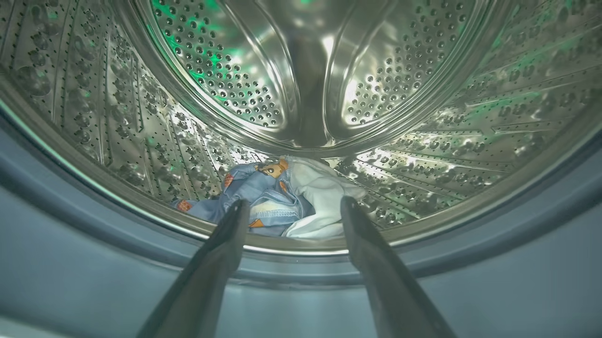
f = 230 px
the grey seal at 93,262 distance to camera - 5.1 inches
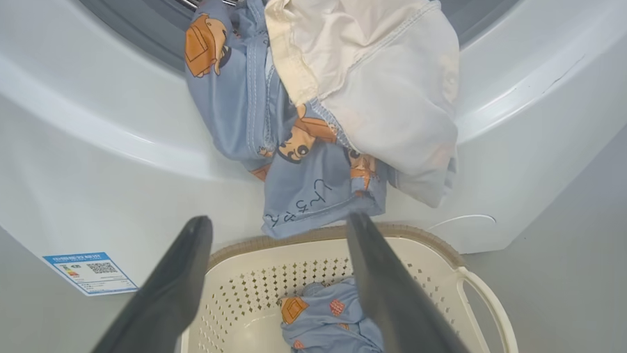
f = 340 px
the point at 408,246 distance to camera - 14.9 inches
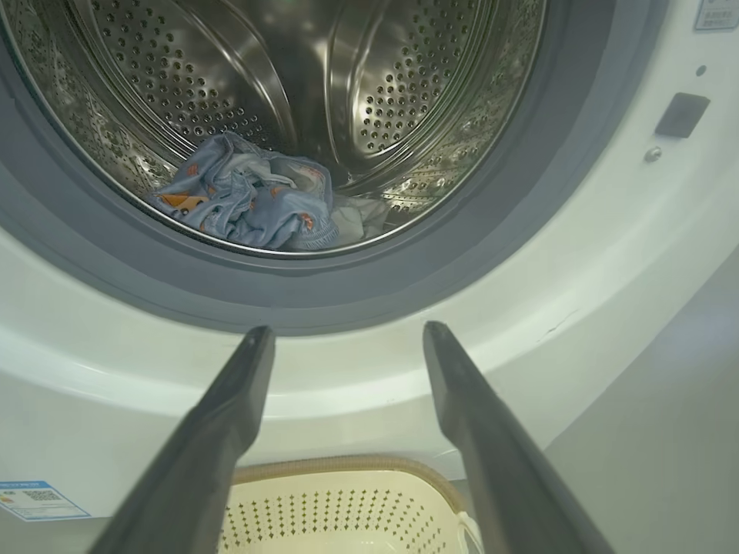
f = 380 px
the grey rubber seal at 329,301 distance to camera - 9.7 inches
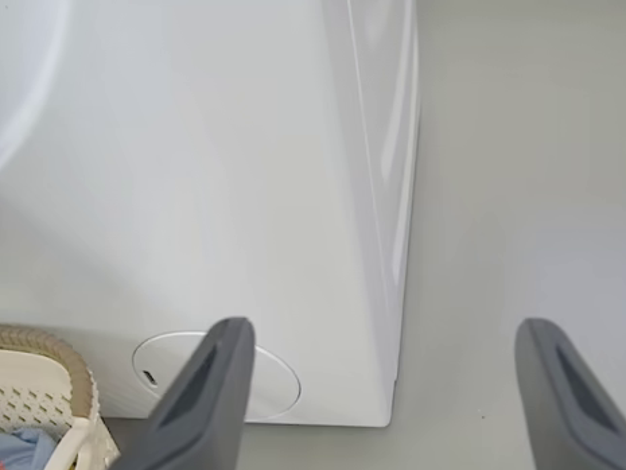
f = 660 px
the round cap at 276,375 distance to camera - 15.4 inches
